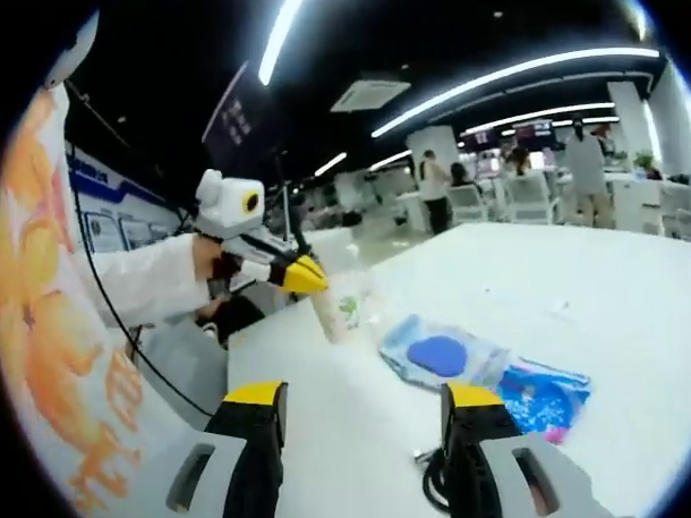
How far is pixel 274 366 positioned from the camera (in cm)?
47.1

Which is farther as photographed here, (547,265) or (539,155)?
(539,155)

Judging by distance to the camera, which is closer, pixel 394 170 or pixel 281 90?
pixel 281 90

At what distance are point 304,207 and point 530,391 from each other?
5.252 meters

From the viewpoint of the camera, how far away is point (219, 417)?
6.7cm

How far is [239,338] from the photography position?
26.49 inches

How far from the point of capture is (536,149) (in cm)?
213.0

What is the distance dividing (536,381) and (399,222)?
482.6cm

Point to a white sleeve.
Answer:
[143,285]

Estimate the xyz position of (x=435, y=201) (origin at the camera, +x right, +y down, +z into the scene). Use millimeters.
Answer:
(1289, -847, 3219)

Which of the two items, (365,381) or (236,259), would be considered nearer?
(236,259)

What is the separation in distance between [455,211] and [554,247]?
8.051 ft

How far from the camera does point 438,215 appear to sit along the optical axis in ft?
10.912

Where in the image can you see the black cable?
(433, 473)

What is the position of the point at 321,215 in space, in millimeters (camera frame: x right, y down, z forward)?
(-544, -958, 5259)

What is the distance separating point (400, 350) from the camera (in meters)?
0.389

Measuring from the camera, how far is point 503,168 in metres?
2.754

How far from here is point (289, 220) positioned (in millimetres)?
801

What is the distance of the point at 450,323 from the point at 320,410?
0.948 feet
